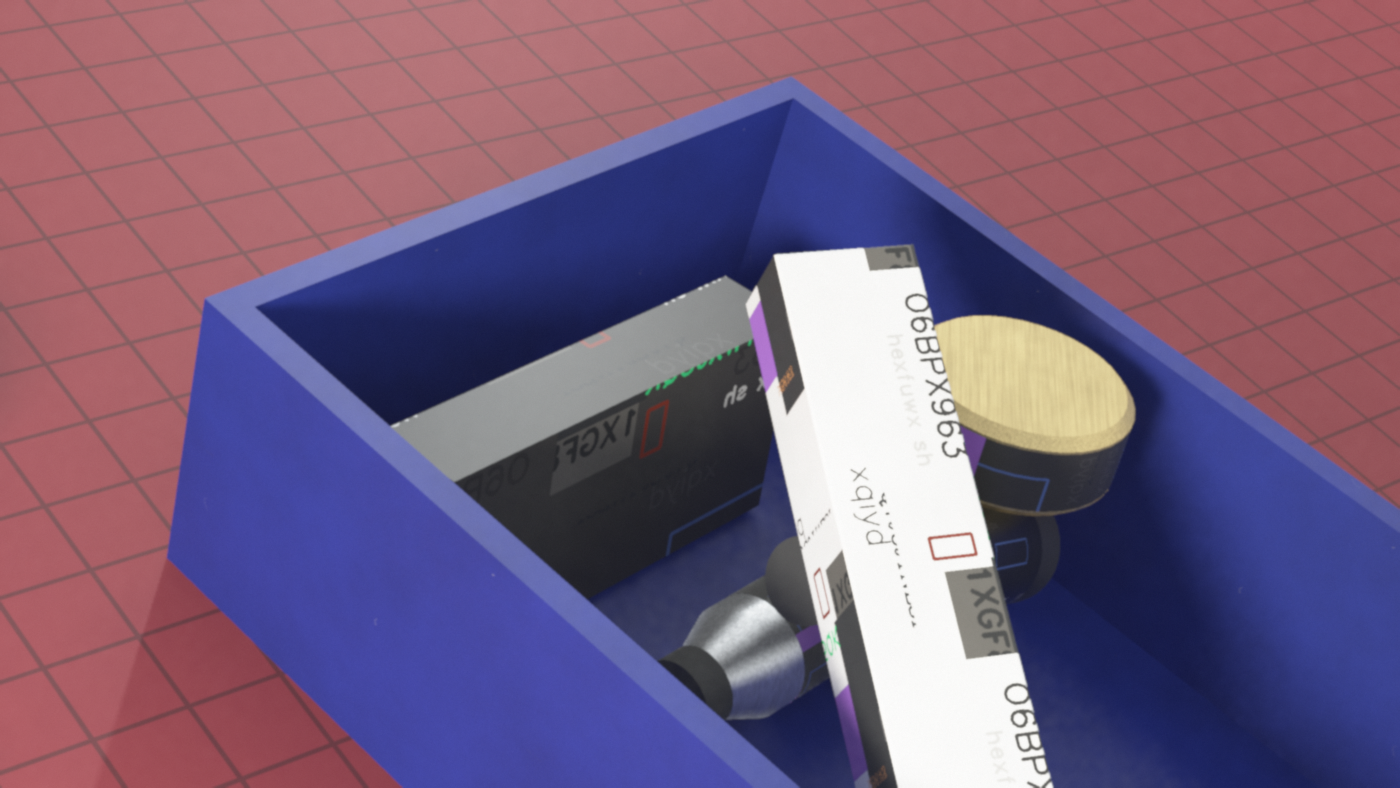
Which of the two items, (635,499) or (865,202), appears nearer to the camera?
(635,499)

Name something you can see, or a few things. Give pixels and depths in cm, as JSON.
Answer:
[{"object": "can", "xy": [1034, 414], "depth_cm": 87.7}]

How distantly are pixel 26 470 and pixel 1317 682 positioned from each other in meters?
0.48

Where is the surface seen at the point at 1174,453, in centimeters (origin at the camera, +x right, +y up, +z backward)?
(17.9, -2.2, -93.6)

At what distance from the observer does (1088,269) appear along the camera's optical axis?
118.5 cm

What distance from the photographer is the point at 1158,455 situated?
0.94m

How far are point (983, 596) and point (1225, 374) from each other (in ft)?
1.33

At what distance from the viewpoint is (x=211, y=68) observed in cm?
113.8

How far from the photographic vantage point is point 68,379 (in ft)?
3.13

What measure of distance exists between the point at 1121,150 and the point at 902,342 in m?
0.51

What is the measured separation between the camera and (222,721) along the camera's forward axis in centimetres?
84.1

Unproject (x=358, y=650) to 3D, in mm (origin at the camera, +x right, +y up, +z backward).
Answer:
(-114, -86, -828)

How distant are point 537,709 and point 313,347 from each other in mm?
169

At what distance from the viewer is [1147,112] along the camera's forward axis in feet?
4.32

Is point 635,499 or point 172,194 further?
point 172,194

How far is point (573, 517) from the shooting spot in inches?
34.80

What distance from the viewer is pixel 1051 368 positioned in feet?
2.97
